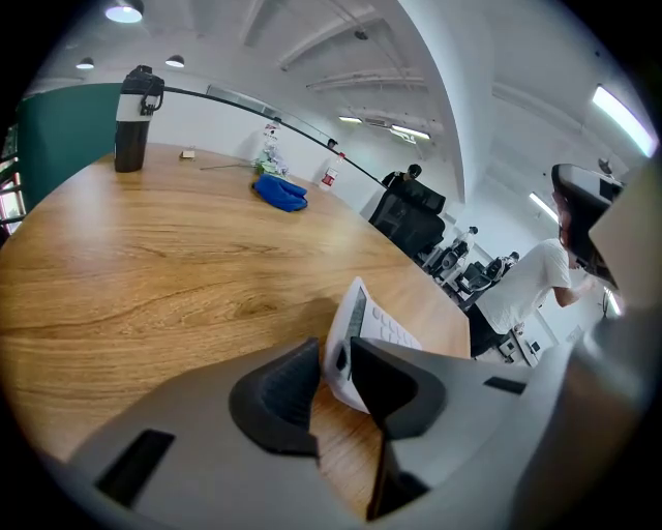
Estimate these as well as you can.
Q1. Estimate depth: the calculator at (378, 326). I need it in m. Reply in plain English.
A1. The camera is 0.147m from the calculator at (378, 326).

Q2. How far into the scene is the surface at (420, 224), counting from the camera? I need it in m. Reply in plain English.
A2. Depth: 0.988m.

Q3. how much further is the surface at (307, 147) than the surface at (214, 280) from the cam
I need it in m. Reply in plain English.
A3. That's about 0.546m.

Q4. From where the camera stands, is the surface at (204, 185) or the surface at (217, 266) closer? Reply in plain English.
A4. Looks like the surface at (217, 266).

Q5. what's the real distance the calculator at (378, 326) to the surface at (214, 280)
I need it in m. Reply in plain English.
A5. About 0.169m, straight-line.

